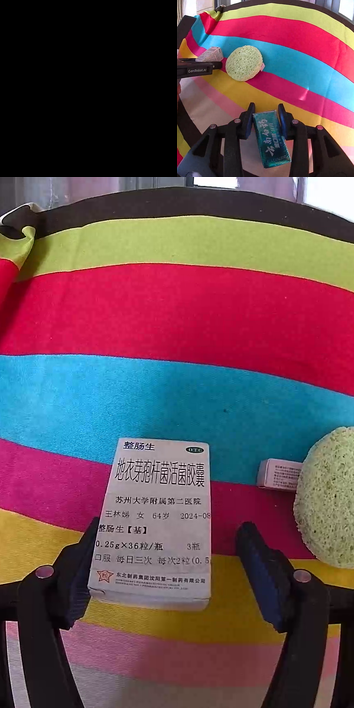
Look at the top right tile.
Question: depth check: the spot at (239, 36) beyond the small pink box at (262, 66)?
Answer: yes

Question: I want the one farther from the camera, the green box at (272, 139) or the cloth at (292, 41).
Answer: The cloth, by depth.

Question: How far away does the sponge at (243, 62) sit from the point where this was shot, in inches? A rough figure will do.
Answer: 7 in from the camera.

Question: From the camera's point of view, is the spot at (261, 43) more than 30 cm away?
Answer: no

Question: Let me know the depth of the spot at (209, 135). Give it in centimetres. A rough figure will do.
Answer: 6 cm or so.

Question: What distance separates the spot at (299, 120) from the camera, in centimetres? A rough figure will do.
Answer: Approximately 13 cm.

